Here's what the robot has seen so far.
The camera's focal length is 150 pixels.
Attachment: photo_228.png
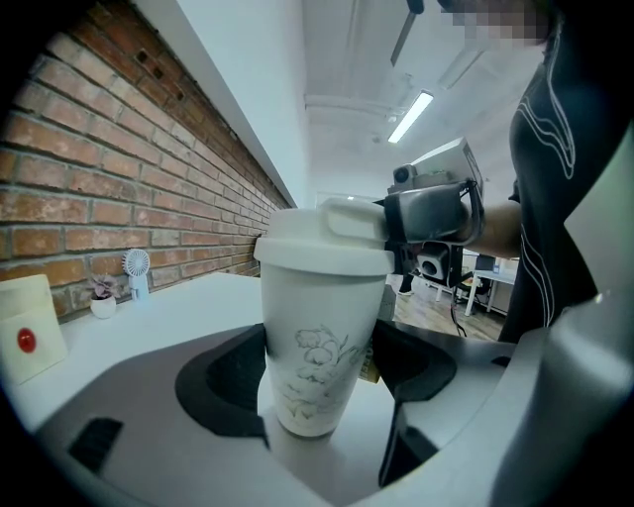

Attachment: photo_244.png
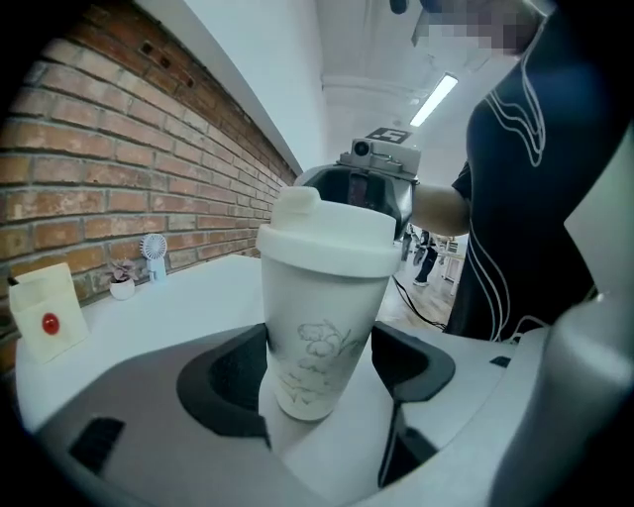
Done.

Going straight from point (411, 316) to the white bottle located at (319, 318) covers 211.8 centimetres.
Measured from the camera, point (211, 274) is 41.5 centimetres away.
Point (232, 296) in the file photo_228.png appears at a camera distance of 40.0 centimetres.
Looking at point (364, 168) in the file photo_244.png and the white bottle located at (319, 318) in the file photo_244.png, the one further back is point (364, 168) in the file photo_244.png.
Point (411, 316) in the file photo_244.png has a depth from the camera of 162.8 centimetres.
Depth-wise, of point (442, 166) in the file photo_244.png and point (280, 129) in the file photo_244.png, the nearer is point (280, 129) in the file photo_244.png.
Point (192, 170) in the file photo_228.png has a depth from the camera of 40.7 centimetres.
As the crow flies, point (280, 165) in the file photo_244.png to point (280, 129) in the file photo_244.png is 44.4 centimetres.
